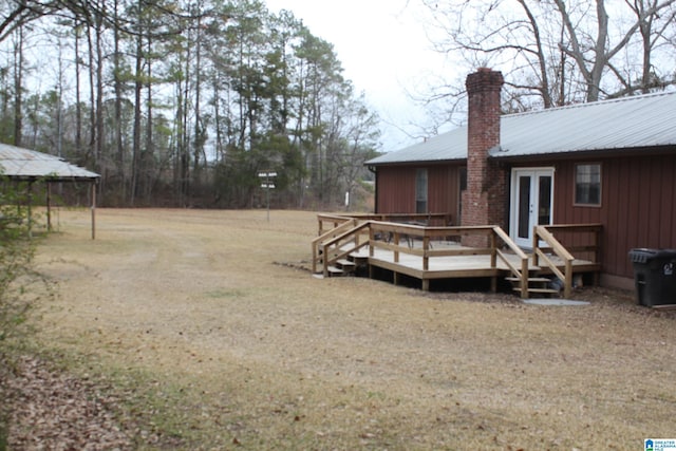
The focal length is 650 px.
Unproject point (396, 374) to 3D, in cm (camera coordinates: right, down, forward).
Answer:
(55, 140, 615)

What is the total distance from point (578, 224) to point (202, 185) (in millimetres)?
35628

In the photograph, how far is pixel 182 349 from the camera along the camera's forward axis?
6.95 metres

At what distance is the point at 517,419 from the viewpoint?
482 cm

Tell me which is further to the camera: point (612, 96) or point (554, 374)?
point (612, 96)

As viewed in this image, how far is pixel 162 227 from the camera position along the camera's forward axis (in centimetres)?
2666

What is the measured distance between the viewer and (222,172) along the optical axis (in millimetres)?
44531

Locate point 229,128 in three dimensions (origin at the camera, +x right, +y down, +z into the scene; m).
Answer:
(-7.56, -6.79, 45.56)

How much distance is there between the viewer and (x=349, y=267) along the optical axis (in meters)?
14.0

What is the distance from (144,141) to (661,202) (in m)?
39.0

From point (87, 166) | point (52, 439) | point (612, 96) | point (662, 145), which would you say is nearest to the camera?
point (52, 439)

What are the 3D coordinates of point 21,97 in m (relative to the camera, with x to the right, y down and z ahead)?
(-19.54, -7.89, 40.28)

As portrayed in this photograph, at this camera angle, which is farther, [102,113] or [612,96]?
[102,113]

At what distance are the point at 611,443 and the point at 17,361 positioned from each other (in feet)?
14.4

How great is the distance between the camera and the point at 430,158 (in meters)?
17.4

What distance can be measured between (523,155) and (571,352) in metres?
7.07

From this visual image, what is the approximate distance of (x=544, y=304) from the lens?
10.7m

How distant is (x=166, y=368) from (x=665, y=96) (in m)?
13.0

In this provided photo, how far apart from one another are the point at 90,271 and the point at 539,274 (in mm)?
8873

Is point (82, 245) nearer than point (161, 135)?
Yes

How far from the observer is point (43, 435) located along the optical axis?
434 centimetres

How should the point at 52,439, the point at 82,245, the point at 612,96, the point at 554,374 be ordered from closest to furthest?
the point at 52,439, the point at 554,374, the point at 82,245, the point at 612,96

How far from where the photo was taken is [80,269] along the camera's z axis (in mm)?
13648
